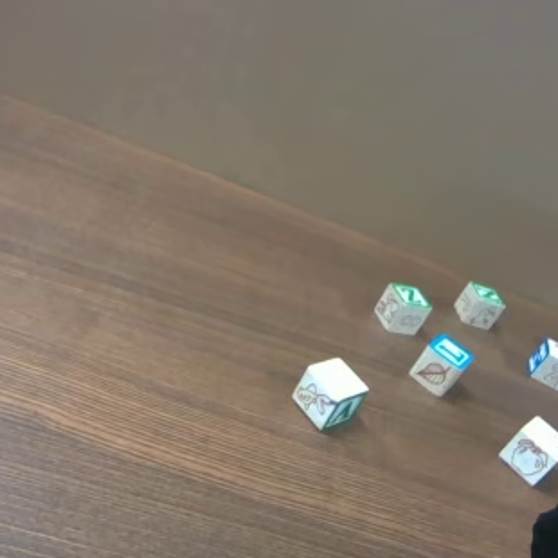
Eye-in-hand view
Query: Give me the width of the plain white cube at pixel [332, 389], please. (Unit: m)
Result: 0.038 m.
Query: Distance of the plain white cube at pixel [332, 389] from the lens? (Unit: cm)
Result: 35.3 cm.
